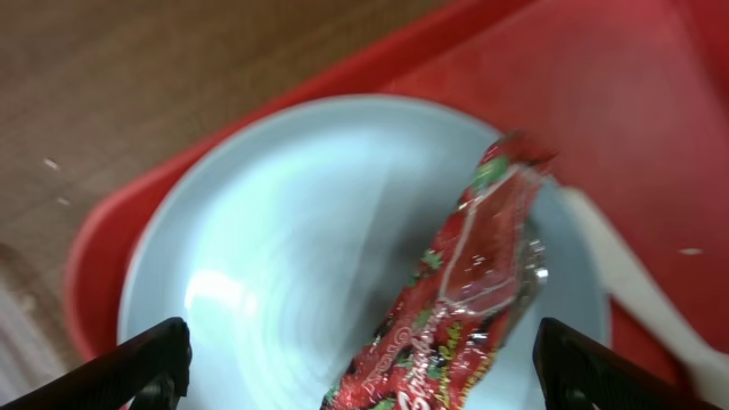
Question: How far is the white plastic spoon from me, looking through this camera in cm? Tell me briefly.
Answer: Estimated at 15.8 centimetres.

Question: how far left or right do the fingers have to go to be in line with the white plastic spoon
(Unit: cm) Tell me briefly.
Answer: 11.5 centimetres right, approximately.

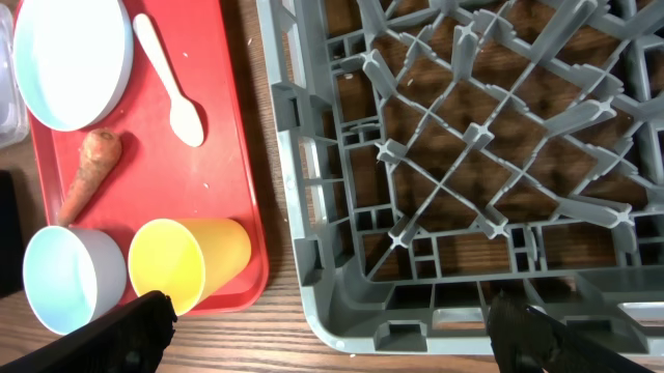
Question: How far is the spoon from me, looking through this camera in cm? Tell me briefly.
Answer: Estimated at 34.2 centimetres.

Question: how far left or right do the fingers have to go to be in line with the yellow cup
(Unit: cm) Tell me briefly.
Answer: 14.2 centimetres left, approximately.

